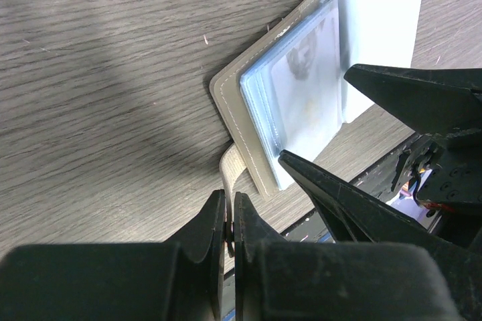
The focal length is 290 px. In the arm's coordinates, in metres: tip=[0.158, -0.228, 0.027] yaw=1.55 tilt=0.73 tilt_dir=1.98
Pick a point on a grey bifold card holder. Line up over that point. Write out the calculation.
Grey bifold card holder: pixel (223, 86)
Going straight down, the gripper lands at: (208, 182)
Gap right in the image ~ 0.005 m
Gap up in the image ~ 0.055 m
Image right, in the arm's axes = (cos(yaw), sin(yaw)) = (cos(1.55), sin(1.55)) = (0.021, 1.000)
Image up, in the arm's axes = (-sin(yaw), cos(yaw)) = (-1.000, 0.021)
Move = gap right * image right + gap up * image up = 0.005 * (0.021, 1.000) + 0.055 * (-1.000, 0.021) = (-0.055, 0.006) m
Goal = tip + move = (0.158, -0.228) + (-0.055, 0.006) = (0.103, -0.222) m
Length of the move = sqrt((-0.055)**2 + 0.006**2) = 0.055 m
Already lined up (within 0.02 m)? 0.055 >= 0.02, so no
